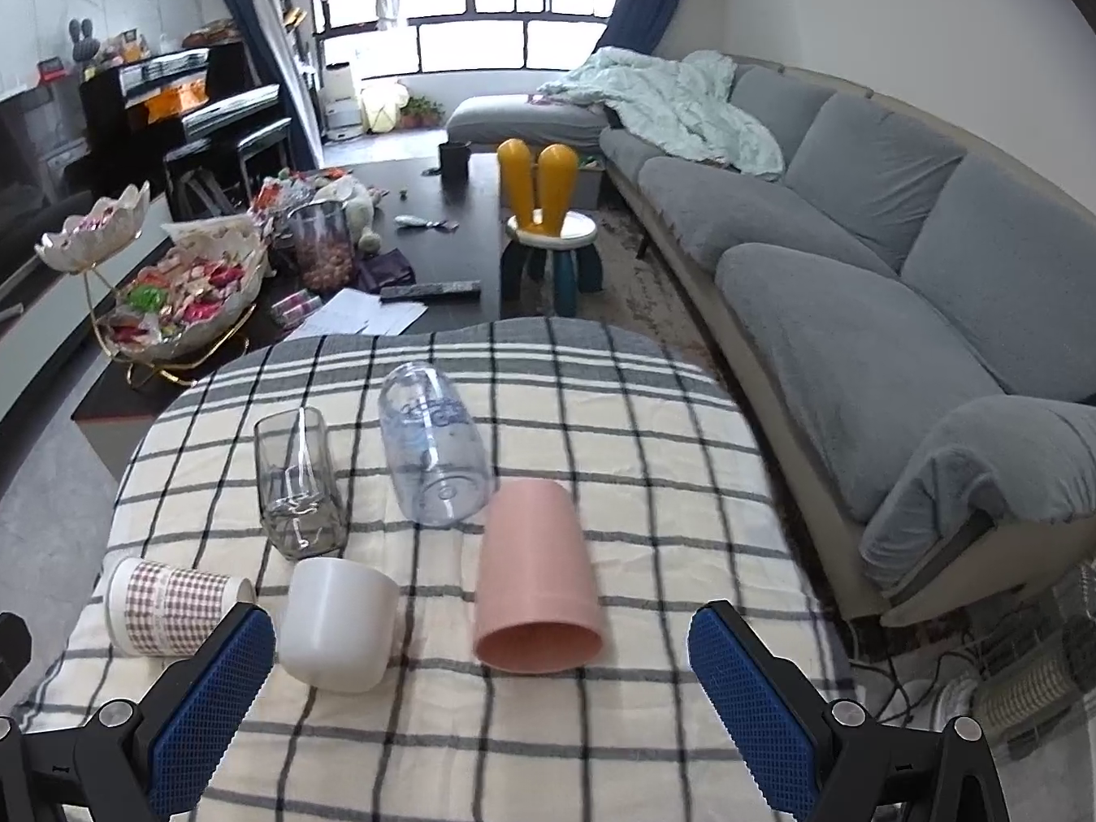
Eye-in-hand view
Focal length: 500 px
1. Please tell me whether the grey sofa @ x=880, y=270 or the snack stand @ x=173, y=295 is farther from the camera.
grey sofa
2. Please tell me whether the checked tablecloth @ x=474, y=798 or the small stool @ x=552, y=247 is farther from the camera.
small stool
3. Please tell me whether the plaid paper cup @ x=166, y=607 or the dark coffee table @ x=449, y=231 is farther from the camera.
dark coffee table
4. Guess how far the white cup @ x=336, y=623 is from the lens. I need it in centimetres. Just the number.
25.9
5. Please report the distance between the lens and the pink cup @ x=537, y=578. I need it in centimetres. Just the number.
26.0
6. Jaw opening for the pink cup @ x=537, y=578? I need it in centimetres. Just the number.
6.7
